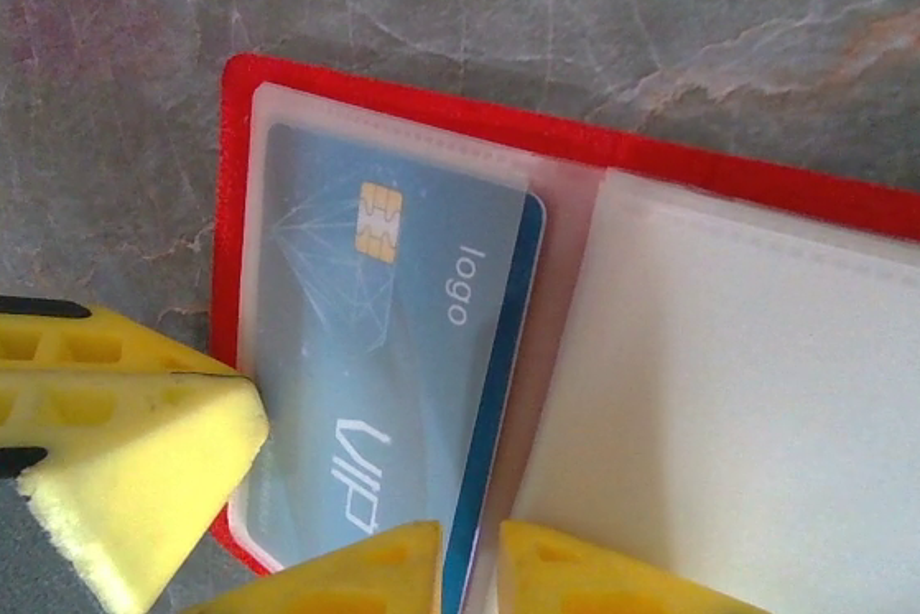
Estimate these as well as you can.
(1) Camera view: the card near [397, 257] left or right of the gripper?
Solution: left
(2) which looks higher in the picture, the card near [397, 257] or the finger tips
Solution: the card near [397, 257]
